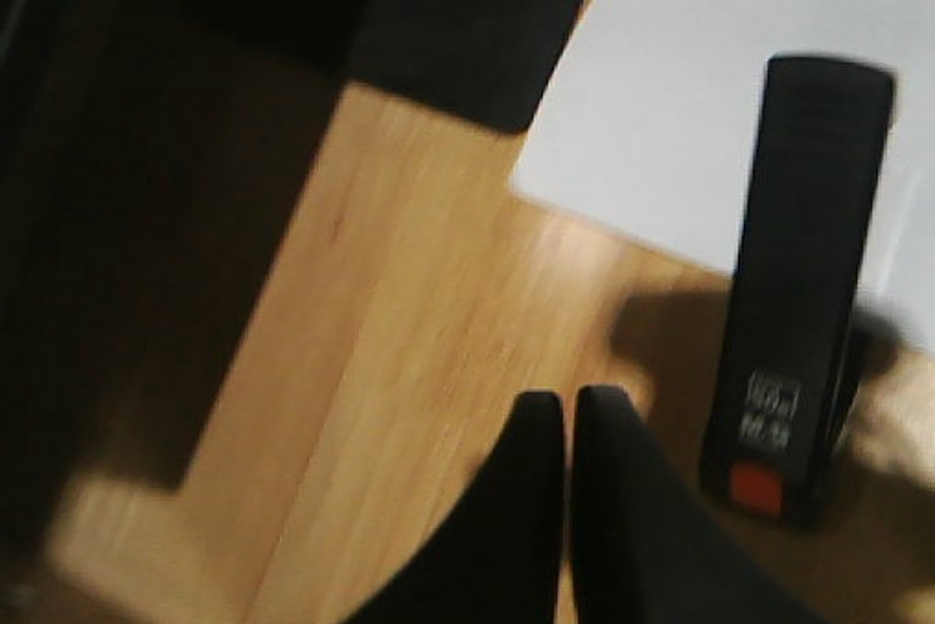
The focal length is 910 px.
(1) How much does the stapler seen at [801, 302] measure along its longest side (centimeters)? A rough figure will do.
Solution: It's 13 cm long.
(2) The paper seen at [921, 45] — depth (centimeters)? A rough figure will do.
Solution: Estimated at 30 cm.
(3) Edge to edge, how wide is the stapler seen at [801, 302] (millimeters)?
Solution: Maybe 32 mm.
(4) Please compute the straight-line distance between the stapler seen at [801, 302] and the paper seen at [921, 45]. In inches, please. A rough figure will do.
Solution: About 5 in.
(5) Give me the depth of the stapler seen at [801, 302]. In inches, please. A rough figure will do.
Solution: About 9 in from the camera.
